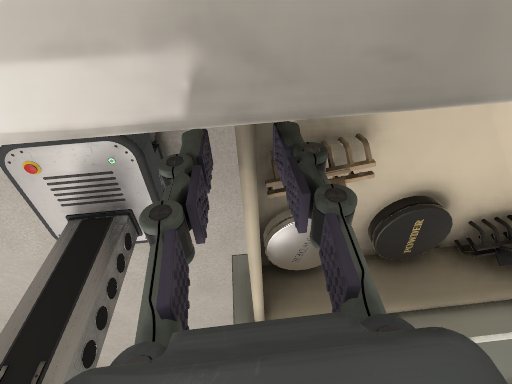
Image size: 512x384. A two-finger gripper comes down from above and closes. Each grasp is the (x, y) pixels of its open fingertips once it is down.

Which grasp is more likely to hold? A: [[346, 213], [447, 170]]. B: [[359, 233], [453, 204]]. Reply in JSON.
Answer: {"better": "B", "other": "misses"}

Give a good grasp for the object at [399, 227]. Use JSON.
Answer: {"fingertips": [[359, 240], [452, 202]]}

